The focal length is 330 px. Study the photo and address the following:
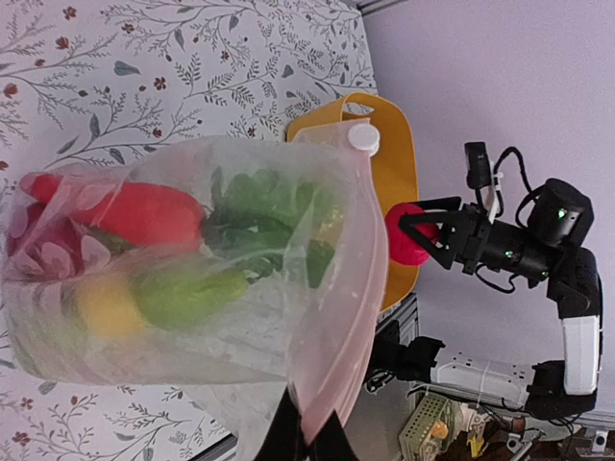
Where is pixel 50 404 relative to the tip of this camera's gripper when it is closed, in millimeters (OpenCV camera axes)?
(-262, 132, 139)

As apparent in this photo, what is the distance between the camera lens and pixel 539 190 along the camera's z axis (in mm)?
313

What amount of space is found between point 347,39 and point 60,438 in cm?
79.1

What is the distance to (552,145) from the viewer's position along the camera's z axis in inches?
19.75

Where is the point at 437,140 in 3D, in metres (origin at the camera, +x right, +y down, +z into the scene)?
(0.294, -0.189, 0.668)

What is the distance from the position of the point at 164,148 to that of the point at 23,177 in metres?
0.160

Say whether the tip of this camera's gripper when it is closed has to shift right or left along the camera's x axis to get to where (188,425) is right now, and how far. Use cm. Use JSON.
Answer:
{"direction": "left", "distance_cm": 15.0}

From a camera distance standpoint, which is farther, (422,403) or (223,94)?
(422,403)

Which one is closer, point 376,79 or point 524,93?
point 524,93

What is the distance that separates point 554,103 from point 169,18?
668 millimetres

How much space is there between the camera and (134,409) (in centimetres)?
30.2

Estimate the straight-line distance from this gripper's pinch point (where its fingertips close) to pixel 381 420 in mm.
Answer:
778

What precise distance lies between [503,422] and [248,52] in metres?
1.031

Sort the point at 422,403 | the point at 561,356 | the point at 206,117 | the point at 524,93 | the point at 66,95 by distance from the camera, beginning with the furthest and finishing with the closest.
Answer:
the point at 422,403 → the point at 561,356 → the point at 524,93 → the point at 206,117 → the point at 66,95

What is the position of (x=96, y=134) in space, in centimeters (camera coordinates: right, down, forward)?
(-21.3, -9.4, 28.1)

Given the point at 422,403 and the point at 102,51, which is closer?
the point at 102,51

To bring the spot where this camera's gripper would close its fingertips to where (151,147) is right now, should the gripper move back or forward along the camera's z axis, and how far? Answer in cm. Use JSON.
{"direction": "forward", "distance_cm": 23.4}

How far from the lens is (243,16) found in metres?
0.409

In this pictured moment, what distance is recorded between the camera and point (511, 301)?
0.648 meters

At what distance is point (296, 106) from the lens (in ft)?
1.606

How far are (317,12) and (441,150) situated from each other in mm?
388

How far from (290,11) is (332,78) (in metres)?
0.146

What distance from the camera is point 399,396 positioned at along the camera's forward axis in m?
0.776

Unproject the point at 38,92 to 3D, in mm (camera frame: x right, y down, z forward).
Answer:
(-262, -132, 231)

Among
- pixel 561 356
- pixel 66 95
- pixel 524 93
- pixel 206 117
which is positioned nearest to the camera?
pixel 66 95

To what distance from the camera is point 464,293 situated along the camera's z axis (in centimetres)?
73.2

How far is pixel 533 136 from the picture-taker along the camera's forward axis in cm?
52.4
